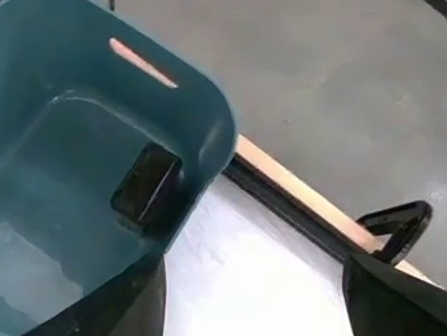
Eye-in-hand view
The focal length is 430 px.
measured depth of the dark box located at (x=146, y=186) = 0.32m
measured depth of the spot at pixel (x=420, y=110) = 1.49m
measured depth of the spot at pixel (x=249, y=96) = 1.38m
